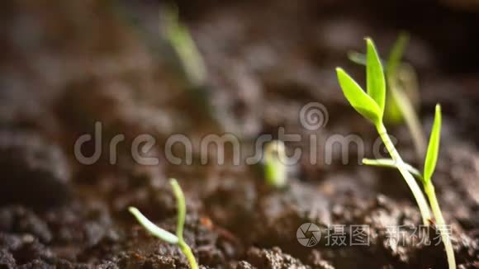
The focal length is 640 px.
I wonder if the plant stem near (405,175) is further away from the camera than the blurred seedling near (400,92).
no
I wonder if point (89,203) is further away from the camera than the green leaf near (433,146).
yes
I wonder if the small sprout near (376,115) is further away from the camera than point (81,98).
no
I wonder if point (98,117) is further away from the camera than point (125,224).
yes
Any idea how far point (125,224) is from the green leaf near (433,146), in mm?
73 millimetres
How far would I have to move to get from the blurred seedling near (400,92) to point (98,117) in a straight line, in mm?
87 millimetres
